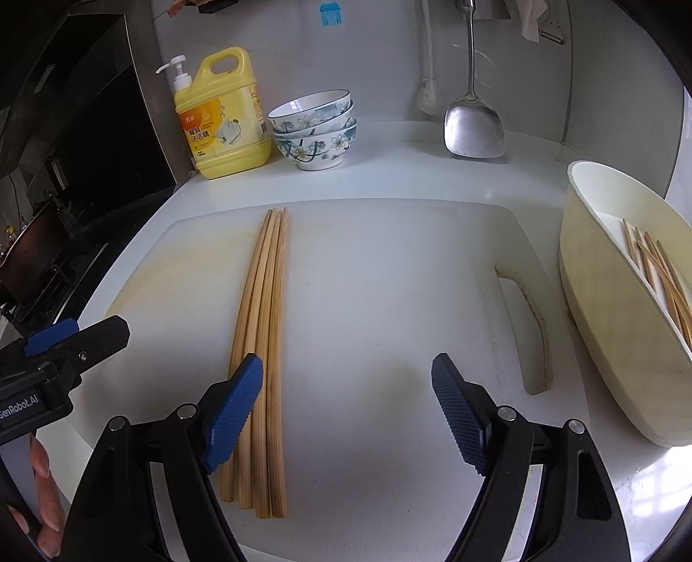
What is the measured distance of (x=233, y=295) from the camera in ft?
0.585

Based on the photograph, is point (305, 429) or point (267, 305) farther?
point (267, 305)

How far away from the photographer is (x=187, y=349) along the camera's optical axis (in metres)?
0.151

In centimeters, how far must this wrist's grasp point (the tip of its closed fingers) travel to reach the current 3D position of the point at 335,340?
2.2

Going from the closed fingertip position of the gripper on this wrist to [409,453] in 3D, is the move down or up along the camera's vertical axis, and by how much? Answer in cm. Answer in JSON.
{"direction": "down", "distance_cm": 3.5}

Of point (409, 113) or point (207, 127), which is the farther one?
point (409, 113)

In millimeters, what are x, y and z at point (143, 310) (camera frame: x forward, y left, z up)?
(183, 180, -13)

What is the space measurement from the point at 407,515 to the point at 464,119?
1.364ft

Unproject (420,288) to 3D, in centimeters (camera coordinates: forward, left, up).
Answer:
(16.3, -4.6, 0.4)

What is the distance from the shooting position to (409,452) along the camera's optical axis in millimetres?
102

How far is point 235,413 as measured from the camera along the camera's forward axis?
8.2cm

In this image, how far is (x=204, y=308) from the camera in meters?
0.174

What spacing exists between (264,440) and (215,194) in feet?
1.181

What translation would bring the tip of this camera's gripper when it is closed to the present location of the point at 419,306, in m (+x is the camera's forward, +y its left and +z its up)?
(0.025, -0.042, 0.030)

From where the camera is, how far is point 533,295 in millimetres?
152

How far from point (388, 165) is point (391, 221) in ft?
0.530

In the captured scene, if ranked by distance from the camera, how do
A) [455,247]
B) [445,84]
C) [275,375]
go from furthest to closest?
[445,84]
[455,247]
[275,375]

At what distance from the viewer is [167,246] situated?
244 millimetres

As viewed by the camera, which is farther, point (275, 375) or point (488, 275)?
point (488, 275)

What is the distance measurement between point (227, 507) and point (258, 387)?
67mm

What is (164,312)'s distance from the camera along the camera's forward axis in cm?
17.7

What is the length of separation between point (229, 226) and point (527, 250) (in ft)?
0.900

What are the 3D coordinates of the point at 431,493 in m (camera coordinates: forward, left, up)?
(0.088, -0.037, -0.087)

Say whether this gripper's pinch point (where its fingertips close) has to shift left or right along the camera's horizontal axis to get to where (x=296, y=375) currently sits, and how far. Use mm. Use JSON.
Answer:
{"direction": "left", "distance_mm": 28}

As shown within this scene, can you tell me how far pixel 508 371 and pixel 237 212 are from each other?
280mm

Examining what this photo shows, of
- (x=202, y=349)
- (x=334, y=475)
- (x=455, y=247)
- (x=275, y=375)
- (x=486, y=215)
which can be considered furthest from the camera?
(x=486, y=215)

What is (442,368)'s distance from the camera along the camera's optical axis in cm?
10.0
